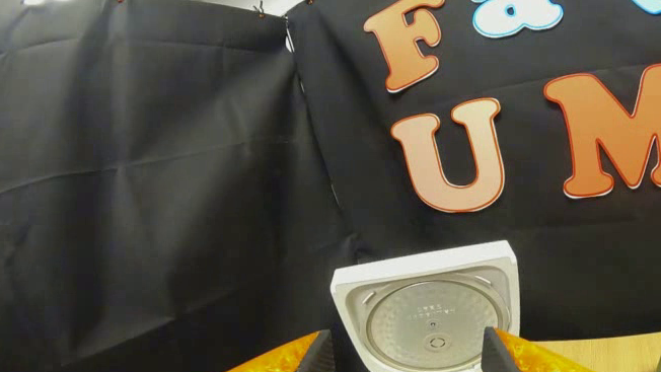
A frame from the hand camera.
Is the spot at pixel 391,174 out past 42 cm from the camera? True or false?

true

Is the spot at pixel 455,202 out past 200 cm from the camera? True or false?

false

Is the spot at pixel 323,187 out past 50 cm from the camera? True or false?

true

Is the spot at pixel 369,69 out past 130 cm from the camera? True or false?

false

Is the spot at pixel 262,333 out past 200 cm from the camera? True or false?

false

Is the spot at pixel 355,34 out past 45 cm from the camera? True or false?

true

